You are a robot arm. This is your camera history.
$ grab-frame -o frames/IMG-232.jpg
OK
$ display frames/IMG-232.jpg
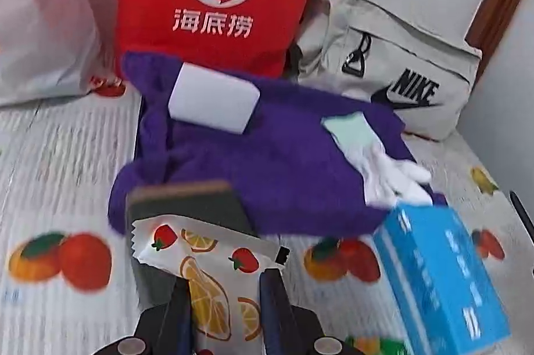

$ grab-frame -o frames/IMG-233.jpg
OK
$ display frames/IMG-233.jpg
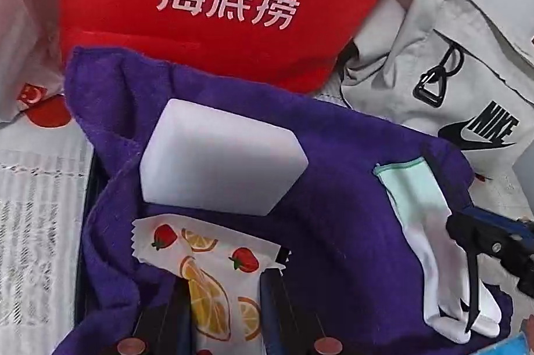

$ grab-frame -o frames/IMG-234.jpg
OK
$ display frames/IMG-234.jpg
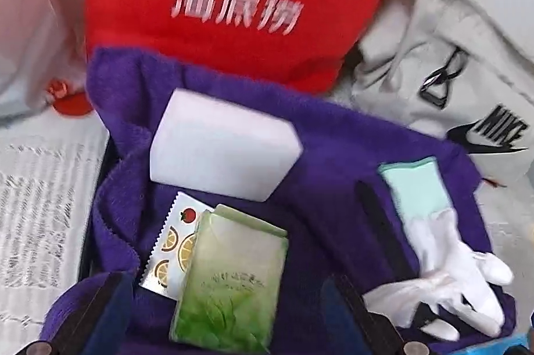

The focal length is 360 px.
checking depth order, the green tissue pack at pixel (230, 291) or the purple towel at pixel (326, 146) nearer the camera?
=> The green tissue pack
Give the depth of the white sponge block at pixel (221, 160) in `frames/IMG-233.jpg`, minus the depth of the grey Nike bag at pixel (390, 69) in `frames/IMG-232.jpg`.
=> -26.8 centimeters
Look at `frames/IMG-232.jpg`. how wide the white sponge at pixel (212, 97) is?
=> 5.6 centimeters
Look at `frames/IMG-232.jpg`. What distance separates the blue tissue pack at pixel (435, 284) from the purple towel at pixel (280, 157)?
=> 21.1 centimeters
